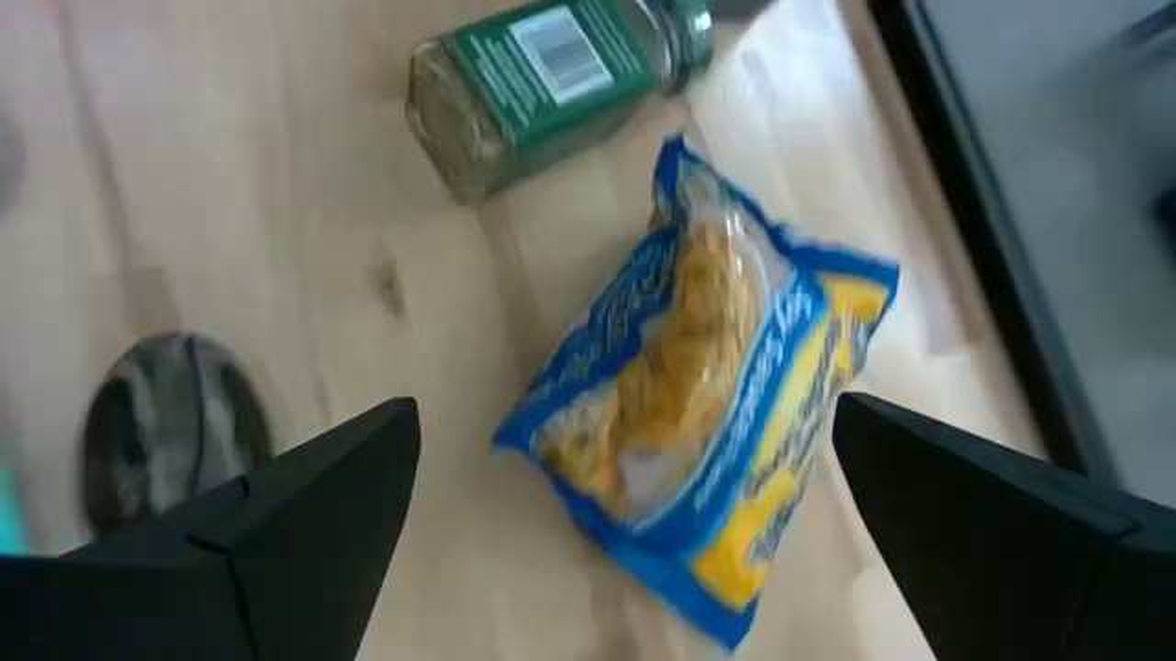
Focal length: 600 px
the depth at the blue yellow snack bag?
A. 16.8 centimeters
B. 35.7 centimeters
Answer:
A
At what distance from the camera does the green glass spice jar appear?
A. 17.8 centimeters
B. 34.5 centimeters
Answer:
A
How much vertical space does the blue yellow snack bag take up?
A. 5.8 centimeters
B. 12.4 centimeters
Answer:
A
